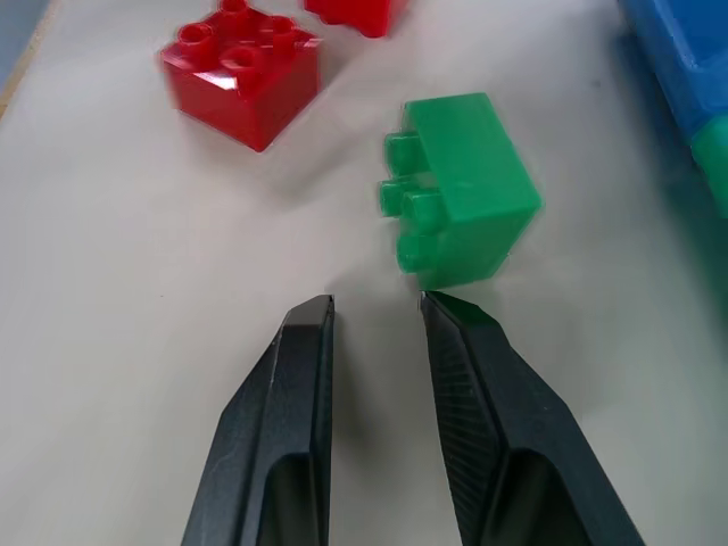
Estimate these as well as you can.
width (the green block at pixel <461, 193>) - 31 mm
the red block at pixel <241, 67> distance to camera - 106 mm
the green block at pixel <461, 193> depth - 87 mm
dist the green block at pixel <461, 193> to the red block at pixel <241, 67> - 62 mm
